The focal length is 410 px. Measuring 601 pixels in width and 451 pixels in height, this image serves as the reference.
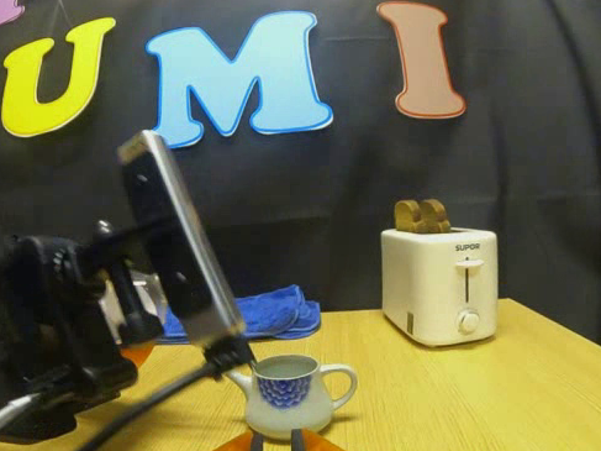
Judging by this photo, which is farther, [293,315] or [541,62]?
[541,62]

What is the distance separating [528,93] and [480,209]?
0.313 m

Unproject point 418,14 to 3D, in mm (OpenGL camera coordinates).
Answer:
(260, 520, -710)

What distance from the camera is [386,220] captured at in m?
0.718

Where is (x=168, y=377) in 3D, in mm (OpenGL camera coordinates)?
(-162, -211, -433)

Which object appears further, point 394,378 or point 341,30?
point 341,30

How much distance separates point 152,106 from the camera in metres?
0.697

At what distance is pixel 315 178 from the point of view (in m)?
0.710

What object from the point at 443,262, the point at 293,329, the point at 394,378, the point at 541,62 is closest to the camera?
the point at 394,378

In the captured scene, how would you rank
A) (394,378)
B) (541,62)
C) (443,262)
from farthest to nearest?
(541,62), (443,262), (394,378)

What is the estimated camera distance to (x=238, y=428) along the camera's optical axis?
12.21 inches

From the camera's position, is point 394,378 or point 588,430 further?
point 394,378

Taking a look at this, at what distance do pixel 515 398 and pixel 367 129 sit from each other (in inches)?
22.25

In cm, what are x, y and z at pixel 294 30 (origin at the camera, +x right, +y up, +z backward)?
(-0.5, 44.6, -70.4)

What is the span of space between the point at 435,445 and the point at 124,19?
0.988 m

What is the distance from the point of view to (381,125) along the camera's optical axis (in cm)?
71.3

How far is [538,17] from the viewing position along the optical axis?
65.4cm

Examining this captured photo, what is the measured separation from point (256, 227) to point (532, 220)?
545mm

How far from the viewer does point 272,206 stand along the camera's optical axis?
0.710 m

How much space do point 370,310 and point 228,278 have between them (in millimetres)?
272

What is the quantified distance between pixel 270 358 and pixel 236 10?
2.489ft

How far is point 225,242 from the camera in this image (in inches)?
28.12

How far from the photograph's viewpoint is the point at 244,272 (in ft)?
2.363
